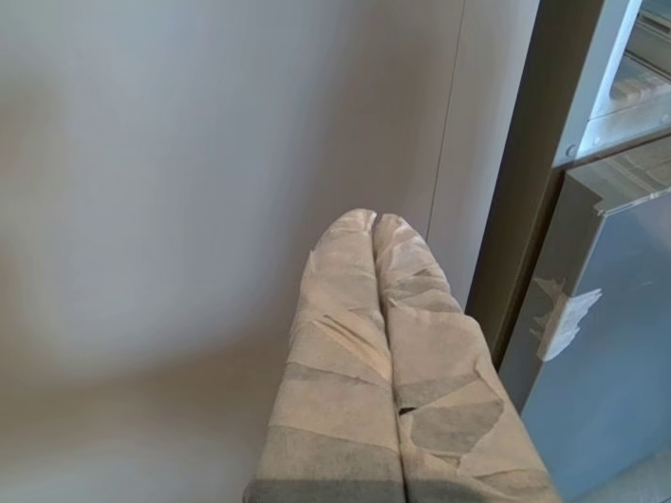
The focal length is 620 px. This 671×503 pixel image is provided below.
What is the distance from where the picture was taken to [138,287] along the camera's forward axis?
16.61 inches

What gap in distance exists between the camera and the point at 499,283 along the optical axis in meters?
0.648

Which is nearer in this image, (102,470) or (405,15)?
(405,15)

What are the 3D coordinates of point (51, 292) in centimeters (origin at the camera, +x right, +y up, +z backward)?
(-18.1, -2.6, -38.9)

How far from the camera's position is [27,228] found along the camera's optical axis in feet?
1.160

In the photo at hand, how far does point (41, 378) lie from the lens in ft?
1.407

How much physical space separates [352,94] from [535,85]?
0.614 feet

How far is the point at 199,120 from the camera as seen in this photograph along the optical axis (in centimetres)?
36.6

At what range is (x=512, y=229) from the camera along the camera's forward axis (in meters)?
0.603

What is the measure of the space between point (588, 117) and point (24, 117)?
0.427 meters

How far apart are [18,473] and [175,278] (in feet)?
0.708

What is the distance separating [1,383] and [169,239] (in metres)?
0.155

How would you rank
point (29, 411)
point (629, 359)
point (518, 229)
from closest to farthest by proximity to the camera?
point (29, 411) < point (518, 229) < point (629, 359)

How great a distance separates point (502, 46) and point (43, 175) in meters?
0.321

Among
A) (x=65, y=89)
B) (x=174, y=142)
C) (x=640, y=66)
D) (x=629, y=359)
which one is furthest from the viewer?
(x=629, y=359)

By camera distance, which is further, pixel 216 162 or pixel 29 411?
pixel 29 411

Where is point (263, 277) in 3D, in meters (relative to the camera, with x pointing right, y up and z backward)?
(-0.056, -0.020, -0.478)

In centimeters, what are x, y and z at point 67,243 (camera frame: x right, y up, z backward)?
(-16.3, 0.5, -37.3)

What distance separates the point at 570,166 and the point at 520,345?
21.0 cm

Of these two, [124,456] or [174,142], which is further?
[124,456]

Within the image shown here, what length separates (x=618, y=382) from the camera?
0.790 metres

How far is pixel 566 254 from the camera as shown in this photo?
55.5cm

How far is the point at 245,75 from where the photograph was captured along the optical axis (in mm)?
363
